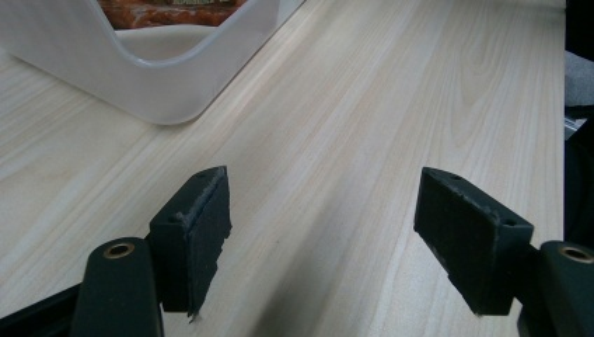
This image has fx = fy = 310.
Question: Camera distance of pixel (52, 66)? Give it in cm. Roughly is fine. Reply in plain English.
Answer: Pixel (52, 66) sits about 16 cm away.

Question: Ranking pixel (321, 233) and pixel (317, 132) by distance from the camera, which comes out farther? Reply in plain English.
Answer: I'd go with pixel (317, 132).

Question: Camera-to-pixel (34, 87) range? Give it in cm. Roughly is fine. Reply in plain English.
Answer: Its depth is about 17 cm.

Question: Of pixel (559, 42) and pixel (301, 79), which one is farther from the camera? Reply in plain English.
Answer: That would be pixel (559, 42).

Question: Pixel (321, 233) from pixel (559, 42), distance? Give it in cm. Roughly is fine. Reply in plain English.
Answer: ~29 cm

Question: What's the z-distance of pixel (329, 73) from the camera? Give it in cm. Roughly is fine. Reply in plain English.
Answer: It's roughly 21 cm from the lens.

